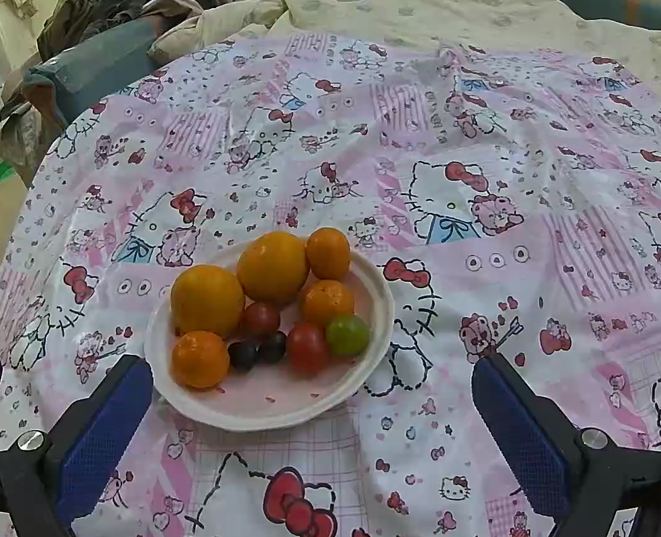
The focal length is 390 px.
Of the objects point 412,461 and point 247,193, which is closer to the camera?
point 412,461

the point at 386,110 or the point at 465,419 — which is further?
the point at 386,110

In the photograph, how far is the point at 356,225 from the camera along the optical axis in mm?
385

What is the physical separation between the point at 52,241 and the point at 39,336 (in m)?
0.17

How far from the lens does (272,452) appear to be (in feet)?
0.78

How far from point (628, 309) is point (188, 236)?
0.43m

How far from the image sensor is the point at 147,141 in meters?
0.52

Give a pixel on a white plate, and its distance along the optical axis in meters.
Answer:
(378, 333), 0.279 meters

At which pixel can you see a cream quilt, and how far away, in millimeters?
[517, 17], 880 millimeters

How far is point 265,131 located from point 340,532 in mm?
491

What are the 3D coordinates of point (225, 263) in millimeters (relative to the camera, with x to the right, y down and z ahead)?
(-99, -4, 360)

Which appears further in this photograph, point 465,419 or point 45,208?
point 45,208

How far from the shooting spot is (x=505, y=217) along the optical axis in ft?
1.15

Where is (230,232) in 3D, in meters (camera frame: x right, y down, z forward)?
(-0.102, -0.036, 0.388)

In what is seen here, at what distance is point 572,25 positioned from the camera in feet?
2.53

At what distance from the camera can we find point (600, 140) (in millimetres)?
435

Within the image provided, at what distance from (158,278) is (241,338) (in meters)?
0.12

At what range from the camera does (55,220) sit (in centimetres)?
43.7

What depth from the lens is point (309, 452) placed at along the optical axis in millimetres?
236

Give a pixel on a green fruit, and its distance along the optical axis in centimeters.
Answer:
(347, 334), 27.3 centimeters
